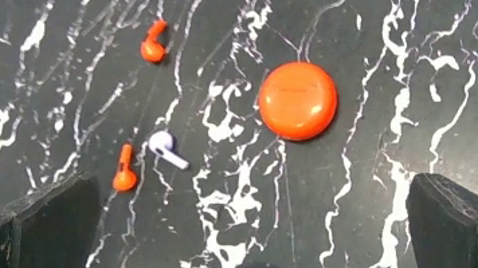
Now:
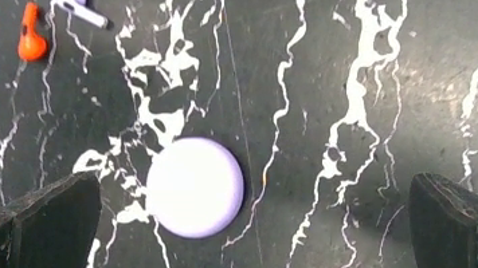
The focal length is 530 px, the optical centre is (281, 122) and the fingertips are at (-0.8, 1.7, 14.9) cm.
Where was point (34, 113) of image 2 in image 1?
[119, 234]
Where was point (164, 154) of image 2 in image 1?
out of view
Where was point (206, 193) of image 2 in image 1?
out of view
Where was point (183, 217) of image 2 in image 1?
out of view
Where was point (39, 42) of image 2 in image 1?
[131, 176]
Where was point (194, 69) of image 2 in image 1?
[256, 210]
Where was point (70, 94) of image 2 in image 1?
[151, 221]
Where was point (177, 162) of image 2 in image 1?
out of view
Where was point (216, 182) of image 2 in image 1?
out of view
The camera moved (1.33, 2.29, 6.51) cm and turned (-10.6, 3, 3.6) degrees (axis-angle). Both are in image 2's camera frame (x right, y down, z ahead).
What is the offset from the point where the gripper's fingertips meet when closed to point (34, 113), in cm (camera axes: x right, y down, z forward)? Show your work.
Match in image 1: (119, 234)
Lens distortion: small
Corrected for the turn = (119, 234) rotated by (10.6, -3, -3.6) degrees = (97, 146)
Shift in x = 97 - 34 = 63 px
Pixels from centre = 97 - 281 = -184 px
Depth = (focal length × move right - pixels from centre × move ahead) / shift = (530 × 1.33 - (-184) × 6.51) / 63 = (704.9 - (-1197.84)) / 63 = 1902.74 / 63 = 30.2 cm
Right of the camera ≈ -14.2 cm
Down from the camera ≈ -0.6 cm
Offset = (right, down, depth) - fingertips = (-14.2, -0.6, 30.2) - (-0.8, 1.7, 14.9) = (-13.4, -2.3, 15.3) cm
Would the fingertips close on that exact spot? no
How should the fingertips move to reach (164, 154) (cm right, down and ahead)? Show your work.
Match in image 1: out of view, so can't triangulate
Depth ≈ 26.2 cm
Right of the camera = (x - centre x) × depth / focal length = (164 - 281) × 26.2 / 530 = -5.8 cm
Down from the camera = (y - centre y) × depth / focal length = (154 - 122) × 26.2 / 530 = 1.6 cm
Offset = (right, down, depth) - fingertips = (-5.8, 1.6, 26.2) - (-0.8, 1.7, 14.9) = (-5.0, -0.1, 11.3) cm
Would the fingertips close on that exact spot? no
